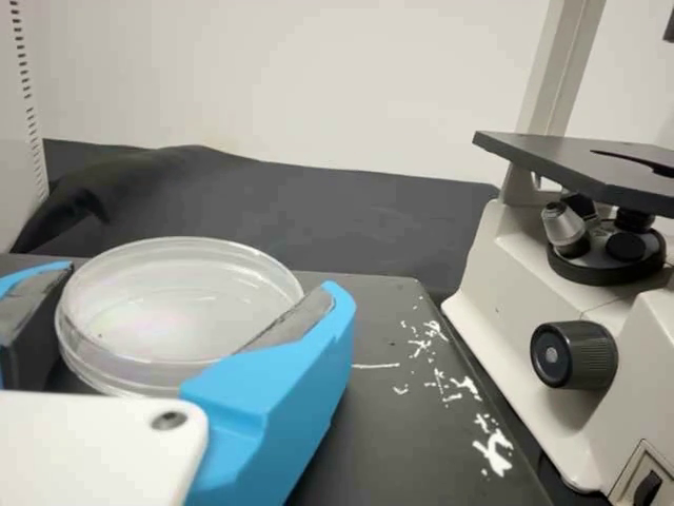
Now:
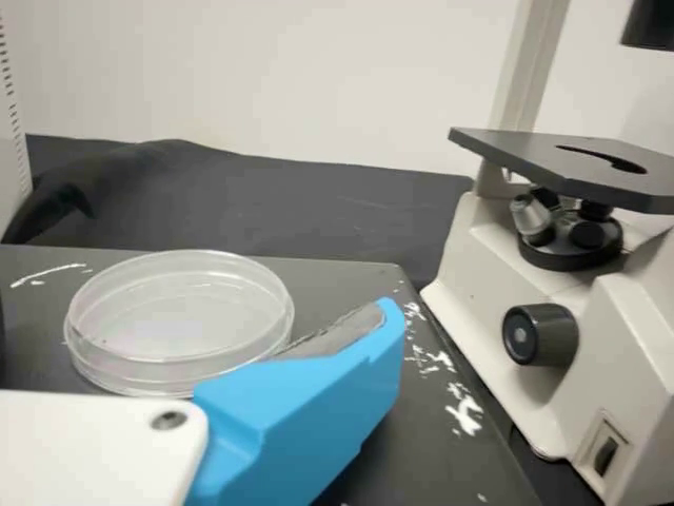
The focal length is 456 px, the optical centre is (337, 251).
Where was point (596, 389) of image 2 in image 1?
[637, 417]
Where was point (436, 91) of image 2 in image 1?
[459, 97]
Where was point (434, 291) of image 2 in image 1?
[455, 306]
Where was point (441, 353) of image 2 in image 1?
[466, 379]
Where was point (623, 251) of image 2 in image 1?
[666, 265]
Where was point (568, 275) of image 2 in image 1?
[604, 290]
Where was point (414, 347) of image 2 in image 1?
[435, 371]
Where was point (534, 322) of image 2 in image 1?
[567, 340]
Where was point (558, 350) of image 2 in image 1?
[594, 372]
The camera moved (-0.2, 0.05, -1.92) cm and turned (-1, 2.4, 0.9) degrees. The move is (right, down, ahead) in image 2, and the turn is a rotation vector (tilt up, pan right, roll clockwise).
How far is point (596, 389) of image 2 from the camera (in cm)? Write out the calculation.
In image 1: (637, 417)
Lens distortion: small
With the camera's turn undone = (637, 417) rotated by (1, -2.4, -0.9) degrees = (611, 399)
Disparity in x = 611 − 596 = 15 px
Pixels from centre = 611 − 337 = 274 px
Depth = (focal length × move right − pixels from centre × move ahead) / disparity = (456 × (-0.2) − 274 × (-1.92)) / 15 = (-91.2 − (-526.08)) / 15 = 434.88 / 15 = 29.0 cm
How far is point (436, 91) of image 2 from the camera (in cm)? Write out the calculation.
In image 1: (459, 97)
Lens distortion: small
With the camera's turn undone = (459, 97) rotated by (1, -2.4, -0.9) degrees = (437, 88)
Disparity in y = 88 − 91 = -3 px, too small to triangulate
Estimated depth ≈ 98.2 cm
